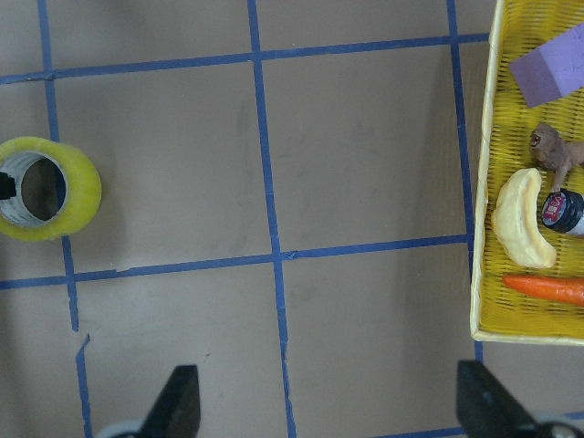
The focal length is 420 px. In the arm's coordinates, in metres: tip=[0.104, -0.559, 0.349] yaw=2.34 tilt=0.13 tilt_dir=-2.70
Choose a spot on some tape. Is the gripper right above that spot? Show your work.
Tape: pixel (21, 152)
Going straight down, the gripper lands at: (294, 275)
Offset right in the image ≈ -0.287 m
Offset up in the image ≈ 0.142 m
Image right, in the arm's axes = (cos(yaw), sin(yaw)) = (cos(2.34), sin(2.34)) = (-0.696, 0.718)
Image up, in the arm's axes = (-sin(yaw), cos(yaw)) = (-0.718, -0.696)
Move = offset right * image right + offset up * image up = -0.287 * (-0.696, 0.718) + 0.142 * (-0.718, -0.696) = (0.098, -0.305) m
Goal = tip + move = (0.104, -0.559) + (0.098, -0.305) = (0.202, -0.864) m
Distance to move = sqrt(0.098^2 + (-0.305)^2) = 0.320 m
Lined up (within 0.02 m)? 0.320 >= 0.02, so no
